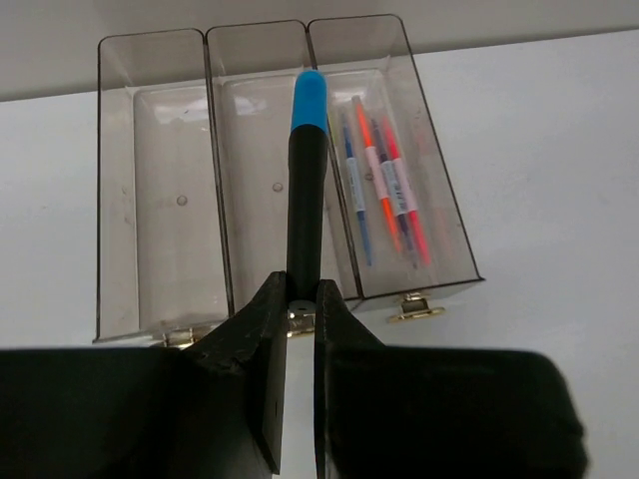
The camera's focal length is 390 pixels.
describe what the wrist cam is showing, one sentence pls A black gripper holds a black pen-like object with a blue end over a clear three-compartment organizer on a white surface, with several colorful pens in the right compartment.
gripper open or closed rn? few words Closed on an object
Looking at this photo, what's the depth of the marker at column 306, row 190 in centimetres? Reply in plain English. 15.2 cm or so.
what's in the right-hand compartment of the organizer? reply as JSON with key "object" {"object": "colorful pens"}
